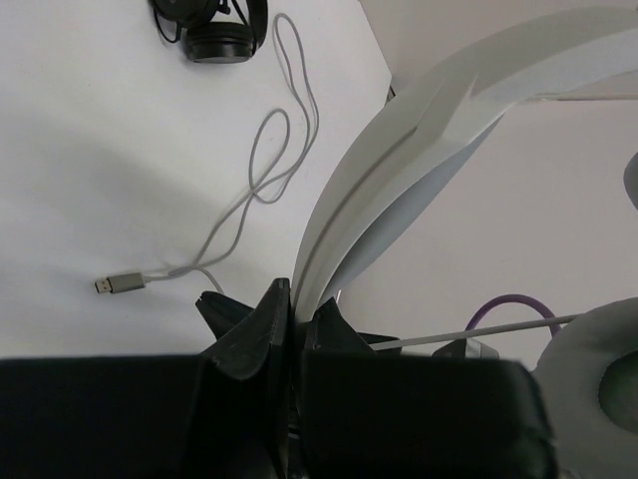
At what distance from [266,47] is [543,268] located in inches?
25.69

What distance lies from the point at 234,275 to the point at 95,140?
26.1cm

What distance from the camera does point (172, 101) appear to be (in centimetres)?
42.0

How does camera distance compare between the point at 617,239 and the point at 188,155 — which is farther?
the point at 617,239

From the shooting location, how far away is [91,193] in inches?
14.17

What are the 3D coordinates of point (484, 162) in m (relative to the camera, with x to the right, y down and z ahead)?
(0.375, -0.183, 0.880)

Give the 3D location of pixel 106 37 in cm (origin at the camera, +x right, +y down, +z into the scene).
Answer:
(-19.1, -18.4, 34.7)

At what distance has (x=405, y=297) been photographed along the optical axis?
2.892 ft

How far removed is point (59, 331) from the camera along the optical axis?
355 millimetres

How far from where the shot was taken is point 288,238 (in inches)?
26.07

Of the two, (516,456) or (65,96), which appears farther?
(65,96)

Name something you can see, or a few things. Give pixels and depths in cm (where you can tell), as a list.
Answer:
- padded cup (598, 370)
- grey plug (121, 283): 39.7 cm
- wide band (399, 150)

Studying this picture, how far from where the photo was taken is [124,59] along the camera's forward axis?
0.36 m

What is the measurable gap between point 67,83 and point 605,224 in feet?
2.86

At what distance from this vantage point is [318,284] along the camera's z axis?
0.322 feet

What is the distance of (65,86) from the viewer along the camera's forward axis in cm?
32.5

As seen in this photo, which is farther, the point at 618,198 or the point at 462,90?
the point at 618,198

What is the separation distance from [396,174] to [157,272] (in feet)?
1.35
